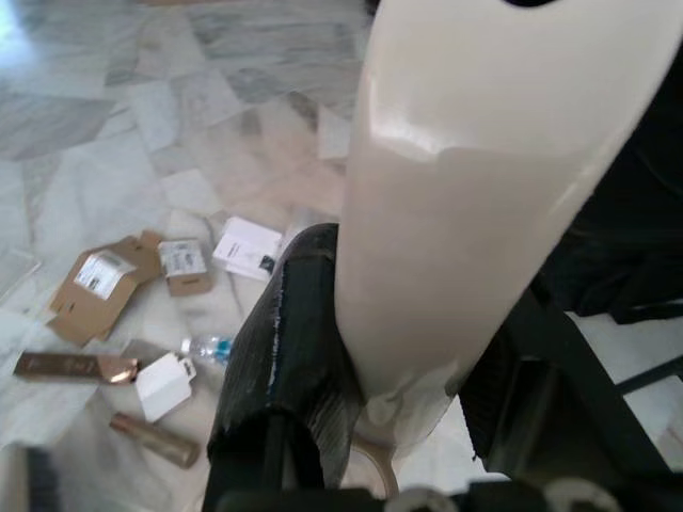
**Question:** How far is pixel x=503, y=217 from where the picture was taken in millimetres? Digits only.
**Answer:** 65

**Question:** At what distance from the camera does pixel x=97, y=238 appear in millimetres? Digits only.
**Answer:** 986

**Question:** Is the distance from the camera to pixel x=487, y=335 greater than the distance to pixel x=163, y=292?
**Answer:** no

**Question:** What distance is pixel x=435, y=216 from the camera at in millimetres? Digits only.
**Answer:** 68

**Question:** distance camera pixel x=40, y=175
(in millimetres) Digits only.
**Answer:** 1108

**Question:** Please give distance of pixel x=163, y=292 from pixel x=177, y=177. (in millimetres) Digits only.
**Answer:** 353

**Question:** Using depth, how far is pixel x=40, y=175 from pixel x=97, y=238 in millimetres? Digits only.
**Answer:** 299

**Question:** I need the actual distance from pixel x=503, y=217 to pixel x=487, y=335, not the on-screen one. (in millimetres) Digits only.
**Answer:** 18

